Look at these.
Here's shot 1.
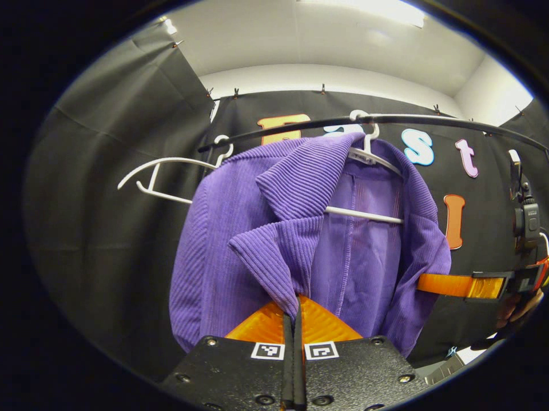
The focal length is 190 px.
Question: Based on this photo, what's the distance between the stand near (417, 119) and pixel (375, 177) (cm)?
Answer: 13.6 centimetres

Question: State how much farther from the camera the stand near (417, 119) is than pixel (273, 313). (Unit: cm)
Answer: 8.0 centimetres

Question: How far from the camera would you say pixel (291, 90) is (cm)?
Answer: 89.1 centimetres

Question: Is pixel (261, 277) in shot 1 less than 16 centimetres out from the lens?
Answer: yes

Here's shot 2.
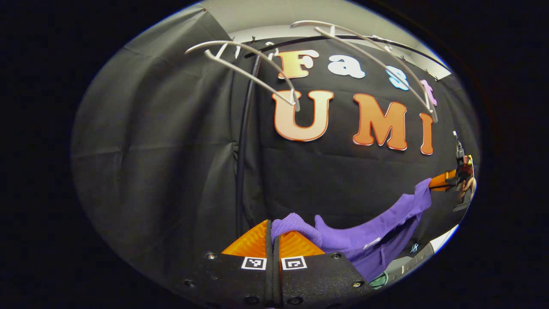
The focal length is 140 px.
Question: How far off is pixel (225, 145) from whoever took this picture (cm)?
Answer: 69.1 centimetres

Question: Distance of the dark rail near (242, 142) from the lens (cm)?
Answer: 25.7 centimetres

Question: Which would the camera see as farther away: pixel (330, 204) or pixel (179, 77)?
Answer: pixel (330, 204)

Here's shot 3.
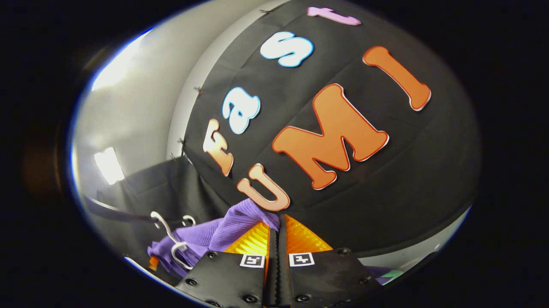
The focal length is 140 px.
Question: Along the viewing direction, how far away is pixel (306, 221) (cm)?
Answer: 68.1 centimetres

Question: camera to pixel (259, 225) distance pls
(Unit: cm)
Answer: 11.6 centimetres

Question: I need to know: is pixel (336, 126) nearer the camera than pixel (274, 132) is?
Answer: yes

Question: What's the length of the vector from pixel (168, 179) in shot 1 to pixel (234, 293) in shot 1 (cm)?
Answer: 68.6 centimetres

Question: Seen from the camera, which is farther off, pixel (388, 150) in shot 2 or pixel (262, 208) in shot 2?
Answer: pixel (262, 208) in shot 2

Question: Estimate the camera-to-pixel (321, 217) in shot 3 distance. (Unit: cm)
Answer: 62.3 centimetres

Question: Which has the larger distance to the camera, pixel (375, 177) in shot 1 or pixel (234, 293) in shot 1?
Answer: pixel (375, 177) in shot 1

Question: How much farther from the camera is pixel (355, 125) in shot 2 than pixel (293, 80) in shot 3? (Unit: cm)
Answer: 9.0 centimetres

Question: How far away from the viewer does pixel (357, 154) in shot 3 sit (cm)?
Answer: 43.5 centimetres

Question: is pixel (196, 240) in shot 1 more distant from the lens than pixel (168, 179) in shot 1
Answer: no

